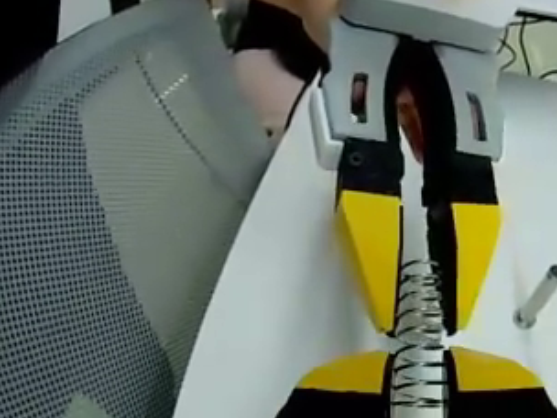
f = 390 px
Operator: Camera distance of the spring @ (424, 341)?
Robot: 12 cm
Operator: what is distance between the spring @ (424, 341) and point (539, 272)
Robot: 19 cm
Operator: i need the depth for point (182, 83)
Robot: 29 cm
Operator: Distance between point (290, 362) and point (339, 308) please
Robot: 5 cm
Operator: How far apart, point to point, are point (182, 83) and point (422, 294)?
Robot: 24 cm
